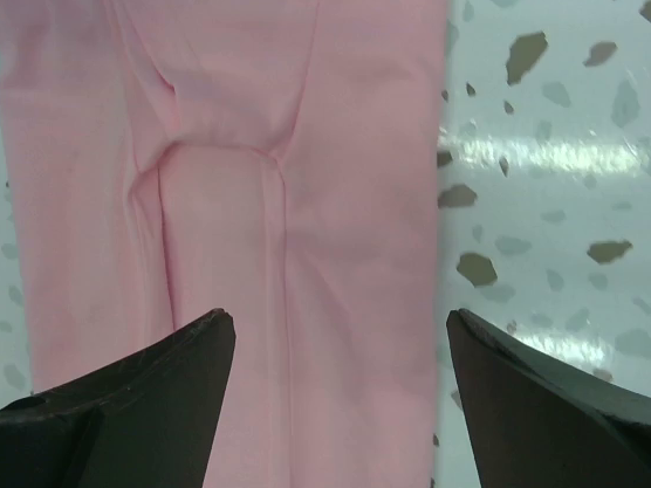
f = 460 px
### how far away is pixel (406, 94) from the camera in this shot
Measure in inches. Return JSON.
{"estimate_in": 8.9}

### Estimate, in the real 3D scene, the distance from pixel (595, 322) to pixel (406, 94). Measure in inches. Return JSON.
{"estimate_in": 5.8}

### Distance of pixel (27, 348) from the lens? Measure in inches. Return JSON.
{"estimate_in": 11.8}

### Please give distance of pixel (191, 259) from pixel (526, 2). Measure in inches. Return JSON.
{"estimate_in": 8.2}

